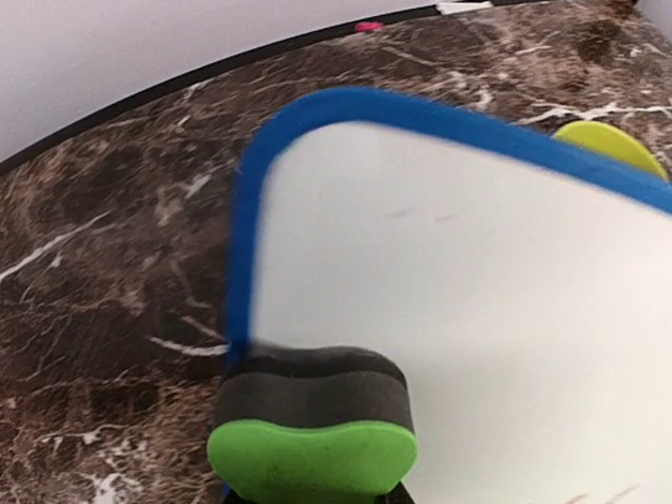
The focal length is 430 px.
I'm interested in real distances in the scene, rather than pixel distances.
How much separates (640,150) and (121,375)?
355mm

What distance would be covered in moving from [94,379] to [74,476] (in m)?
0.059

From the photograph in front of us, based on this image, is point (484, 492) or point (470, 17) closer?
point (484, 492)

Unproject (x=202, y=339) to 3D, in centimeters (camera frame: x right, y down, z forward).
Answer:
(-7.2, 4.8, 22.0)

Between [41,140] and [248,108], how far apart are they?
179mm

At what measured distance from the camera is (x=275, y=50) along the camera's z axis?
1.029ft

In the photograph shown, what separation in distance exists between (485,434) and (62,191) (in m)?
0.286

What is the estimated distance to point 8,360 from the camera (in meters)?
0.202

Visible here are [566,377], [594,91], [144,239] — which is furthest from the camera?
[594,91]

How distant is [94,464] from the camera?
18.7cm

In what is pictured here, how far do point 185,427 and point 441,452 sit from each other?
15.4cm

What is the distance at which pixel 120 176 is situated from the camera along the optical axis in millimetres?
255

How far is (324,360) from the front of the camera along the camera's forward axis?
0.085 m

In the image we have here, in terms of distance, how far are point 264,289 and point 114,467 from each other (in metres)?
0.186

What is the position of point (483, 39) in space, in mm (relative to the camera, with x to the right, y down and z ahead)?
(133, -189, 331)

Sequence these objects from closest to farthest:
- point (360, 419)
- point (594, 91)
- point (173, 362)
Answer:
point (360, 419), point (173, 362), point (594, 91)

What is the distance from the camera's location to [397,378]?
0.086 metres

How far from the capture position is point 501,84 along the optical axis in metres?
0.309

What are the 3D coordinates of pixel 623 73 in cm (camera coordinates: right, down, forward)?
(29.4, -18.1, 33.9)

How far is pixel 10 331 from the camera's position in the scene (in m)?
0.210

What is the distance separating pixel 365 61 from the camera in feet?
1.003

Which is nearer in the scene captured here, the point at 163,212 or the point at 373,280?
the point at 373,280

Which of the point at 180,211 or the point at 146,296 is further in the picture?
the point at 180,211
